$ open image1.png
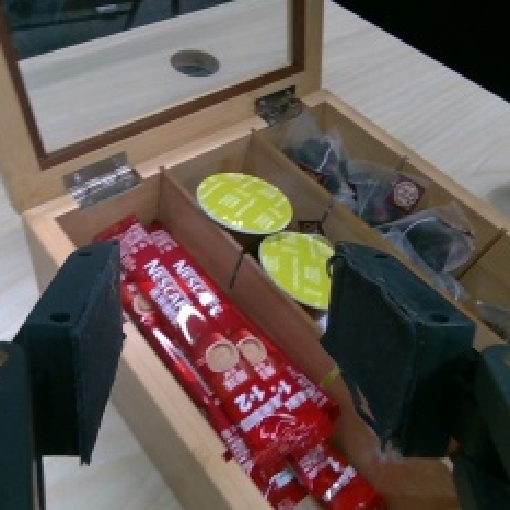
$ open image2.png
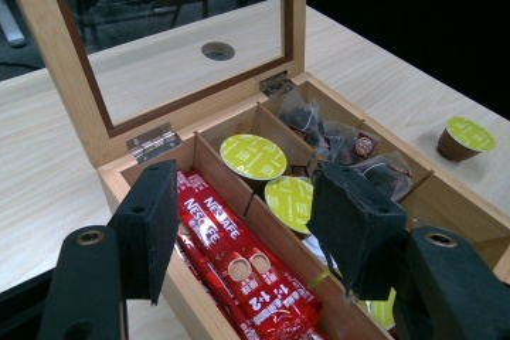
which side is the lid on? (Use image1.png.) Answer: left
